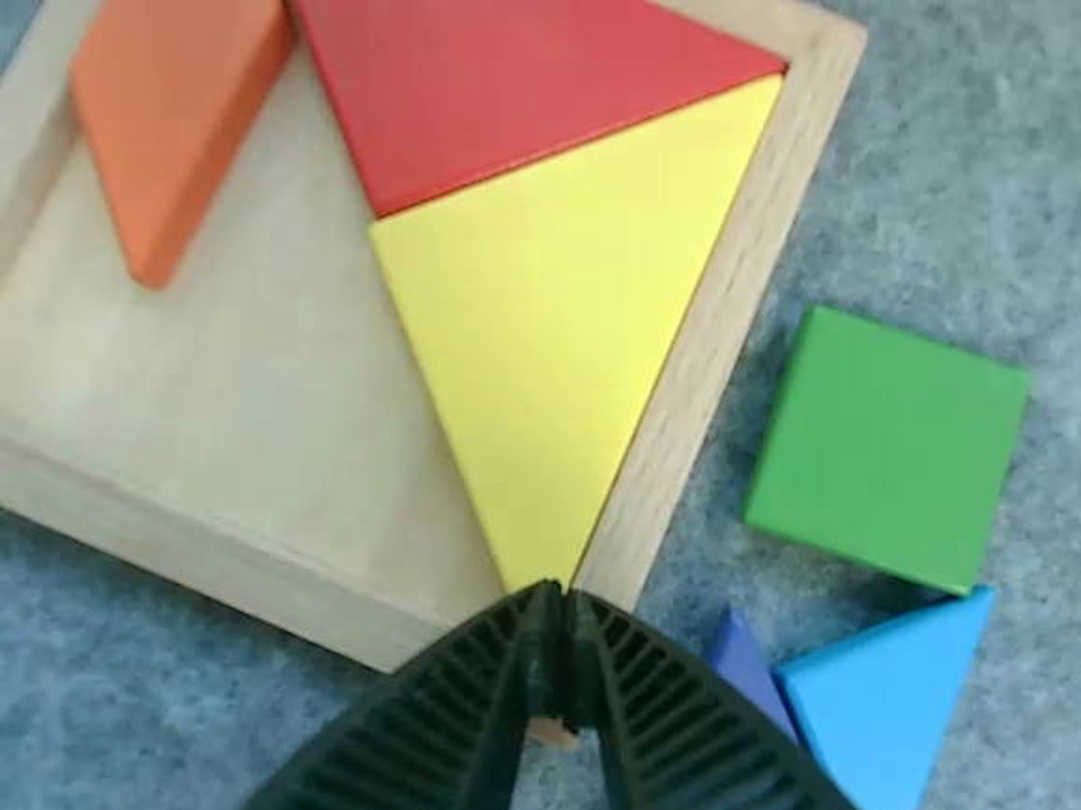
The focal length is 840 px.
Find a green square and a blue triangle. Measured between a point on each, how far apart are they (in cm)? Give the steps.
Green square: at (883, 466), depth ≈ 12.6 cm
Blue triangle: at (870, 696), depth ≈ 12.4 cm
Gap across the image ≈ 3.4 cm
Depth gap = 12.6 - 12.4 = 0.2 cm
Distance = √(gap across the image² + depth gap²) = √(3.4² + 0.2²) = 3.4 cm
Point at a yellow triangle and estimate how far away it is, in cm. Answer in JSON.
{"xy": [543, 281], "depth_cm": 12.8}
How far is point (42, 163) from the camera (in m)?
0.131
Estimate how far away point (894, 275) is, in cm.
14.0
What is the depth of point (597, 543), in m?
0.125
